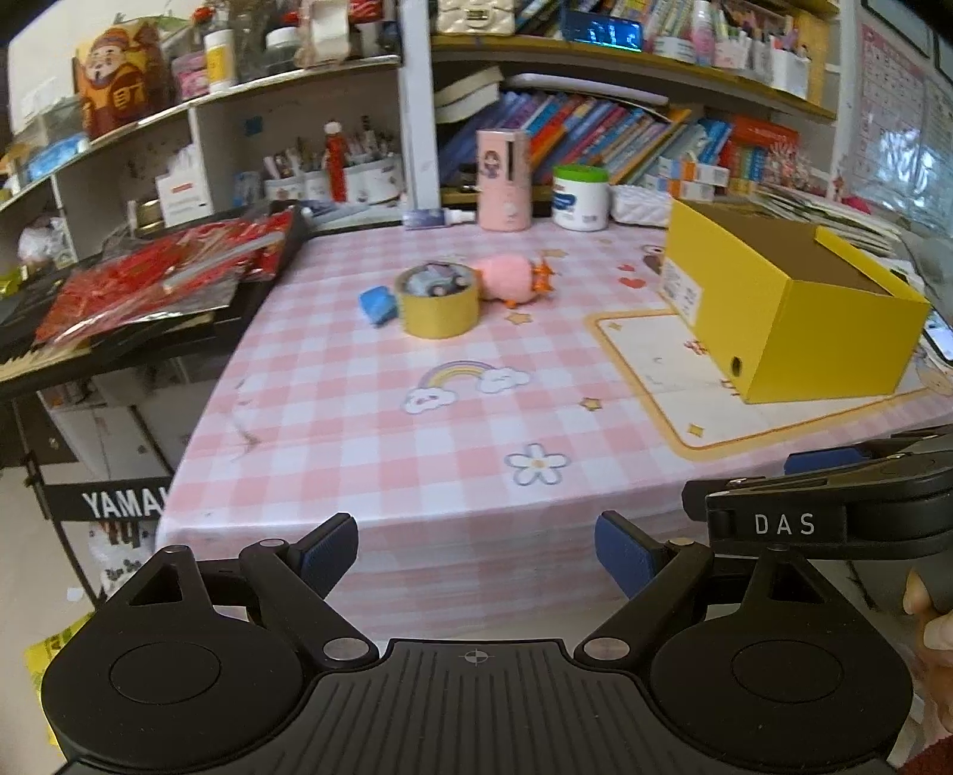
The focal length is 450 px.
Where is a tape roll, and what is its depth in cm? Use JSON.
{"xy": [428, 316], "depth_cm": 39.9}
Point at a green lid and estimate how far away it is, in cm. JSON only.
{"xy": [581, 173], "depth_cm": 60.6}
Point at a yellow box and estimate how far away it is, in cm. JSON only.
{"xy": [799, 316], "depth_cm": 27.2}
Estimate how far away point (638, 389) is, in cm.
35.0
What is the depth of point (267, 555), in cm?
8.8
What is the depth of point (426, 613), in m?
0.30
